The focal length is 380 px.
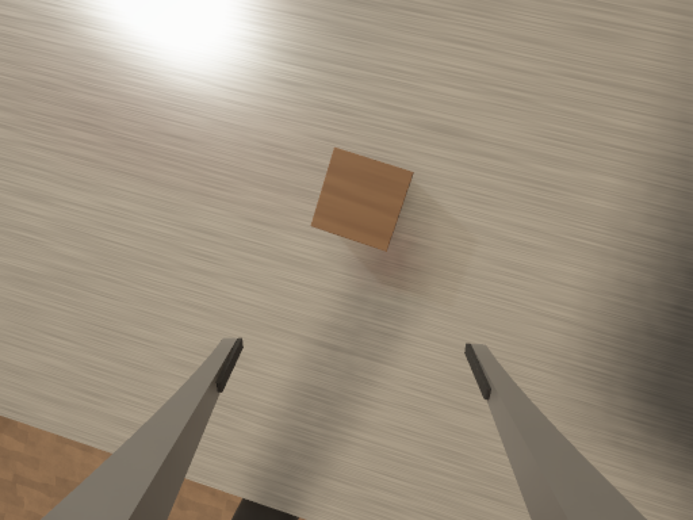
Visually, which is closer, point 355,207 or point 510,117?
point 355,207

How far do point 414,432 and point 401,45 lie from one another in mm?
281

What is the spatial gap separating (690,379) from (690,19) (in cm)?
23.3

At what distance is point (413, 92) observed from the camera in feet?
0.841

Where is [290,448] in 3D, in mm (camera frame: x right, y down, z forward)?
(-46, 154, 308)

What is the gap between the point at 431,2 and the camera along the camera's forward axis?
24.7 centimetres

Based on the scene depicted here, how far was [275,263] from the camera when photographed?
28.7 cm

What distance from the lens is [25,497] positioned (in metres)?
1.487

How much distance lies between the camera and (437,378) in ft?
0.929

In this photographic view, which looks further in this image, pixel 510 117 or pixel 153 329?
pixel 153 329

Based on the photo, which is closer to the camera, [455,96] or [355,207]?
[355,207]

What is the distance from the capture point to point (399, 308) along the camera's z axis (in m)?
0.279

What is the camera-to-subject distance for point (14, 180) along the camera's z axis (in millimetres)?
305

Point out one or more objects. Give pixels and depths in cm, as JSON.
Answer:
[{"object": "block", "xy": [362, 199], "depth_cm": 22.3}]

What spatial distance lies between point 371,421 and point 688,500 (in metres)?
0.233

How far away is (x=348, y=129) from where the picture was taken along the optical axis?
0.265 metres

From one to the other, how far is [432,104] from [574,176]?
0.348 ft

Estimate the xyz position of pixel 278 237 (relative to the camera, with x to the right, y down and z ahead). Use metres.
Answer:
(-0.051, -0.017, 0.283)
